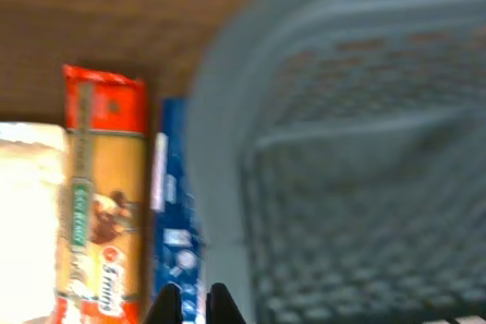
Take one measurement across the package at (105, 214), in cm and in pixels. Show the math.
Physical span ≈ 8.4 cm
Opposite edges: (63, 212), (139, 216)
Span in the image = √((139 − 63)² + (216 − 212)²) = 76 px
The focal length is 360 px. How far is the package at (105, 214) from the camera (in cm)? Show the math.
Distance = focal length × physical span ÷ span in the image = 360 × 8.4 ÷ 76 = 39.8 cm
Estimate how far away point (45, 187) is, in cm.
40.1
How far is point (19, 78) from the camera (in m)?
0.411
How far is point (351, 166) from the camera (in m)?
0.393
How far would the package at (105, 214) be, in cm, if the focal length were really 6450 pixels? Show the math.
Distance = focal length × physical span ÷ span in the image = 6450 × 8.4 ÷ 76 = 712.9 cm
